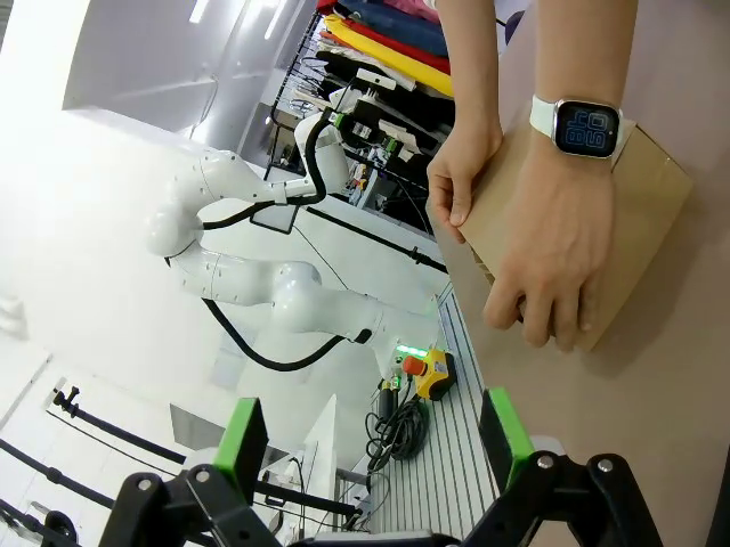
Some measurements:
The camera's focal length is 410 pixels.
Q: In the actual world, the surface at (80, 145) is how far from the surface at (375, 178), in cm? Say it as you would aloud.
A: Two hundred eleven centimetres
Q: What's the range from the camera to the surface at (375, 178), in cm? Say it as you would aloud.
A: Three hundred eleven centimetres
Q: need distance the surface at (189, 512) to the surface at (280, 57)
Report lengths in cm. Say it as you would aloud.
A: Six hundred ninety-one centimetres
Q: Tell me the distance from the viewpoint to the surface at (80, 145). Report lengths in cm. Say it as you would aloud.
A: One hundred sixty-eight centimetres
